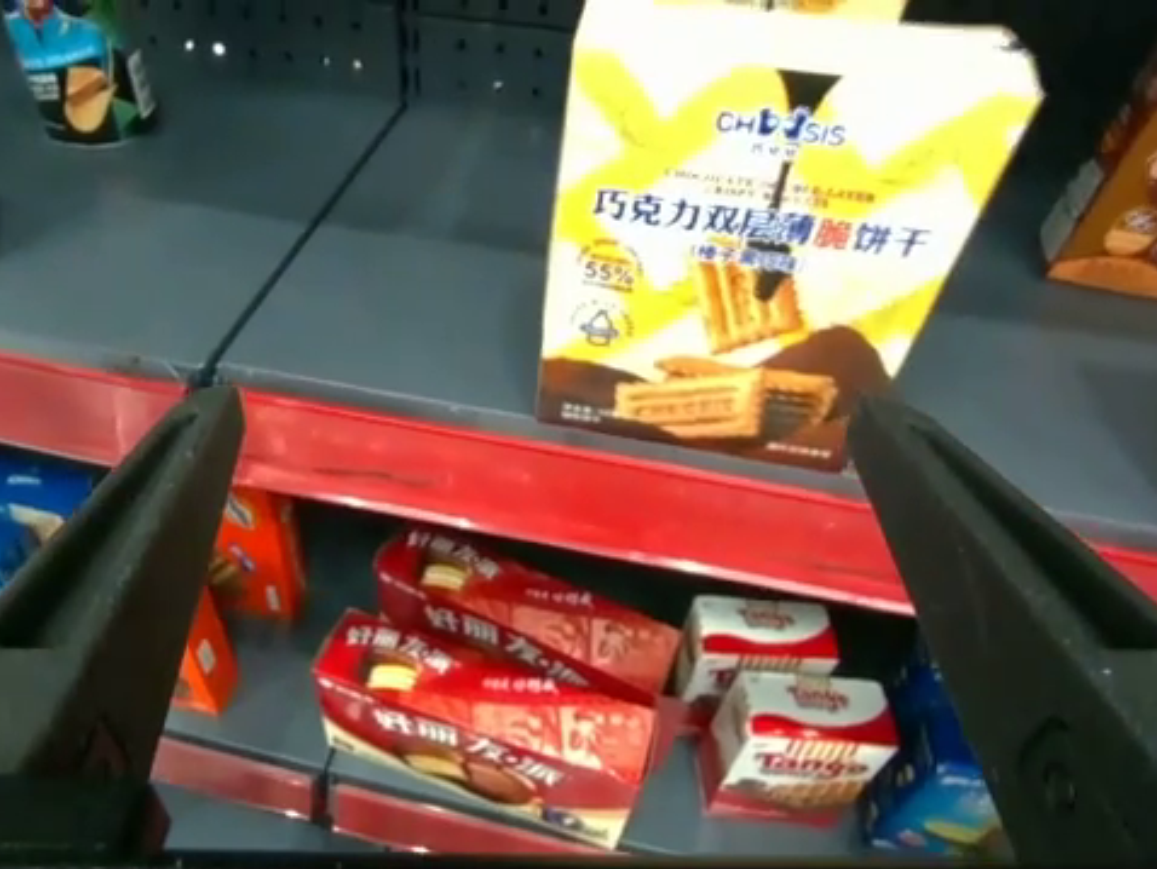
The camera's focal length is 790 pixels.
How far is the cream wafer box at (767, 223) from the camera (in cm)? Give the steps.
Real size ≈ 11.1 cm
Opposite edges: (555, 197), (961, 248)
Size in the image = √((961 - 555)² + (248 - 197)²) = 409 px
Distance from the camera = focal length × real size / size in the image = 790 × 11.1 / 409 = 21.4 cm
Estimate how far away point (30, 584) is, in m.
0.08
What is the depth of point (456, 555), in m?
0.60
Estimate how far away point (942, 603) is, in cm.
9.7
